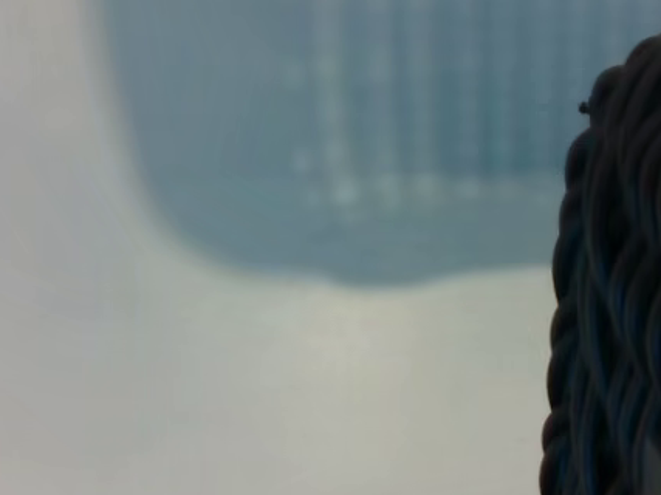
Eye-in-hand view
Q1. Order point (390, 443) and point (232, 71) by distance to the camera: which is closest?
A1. Point (232, 71).

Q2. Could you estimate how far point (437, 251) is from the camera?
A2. Approximately 172 mm.

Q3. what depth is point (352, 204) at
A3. Approximately 163 mm.

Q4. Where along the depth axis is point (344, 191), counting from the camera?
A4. Approximately 162 mm.

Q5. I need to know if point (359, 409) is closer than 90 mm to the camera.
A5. No.

